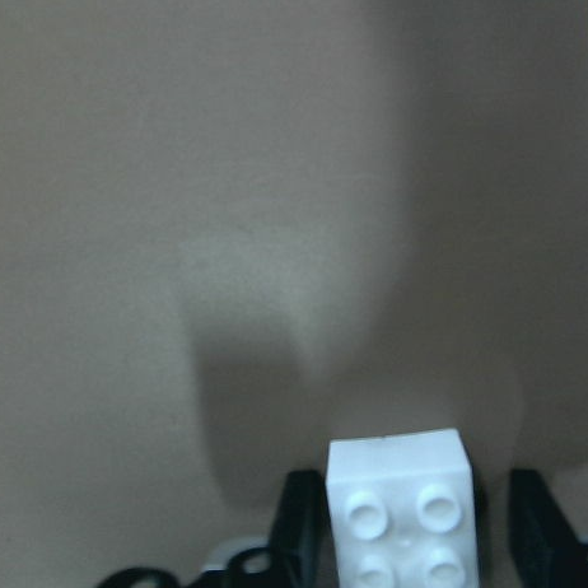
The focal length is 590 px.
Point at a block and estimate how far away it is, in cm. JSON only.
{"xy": [399, 489], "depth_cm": 13.4}
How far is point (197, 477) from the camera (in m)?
0.16
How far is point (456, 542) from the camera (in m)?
0.14
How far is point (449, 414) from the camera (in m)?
0.15
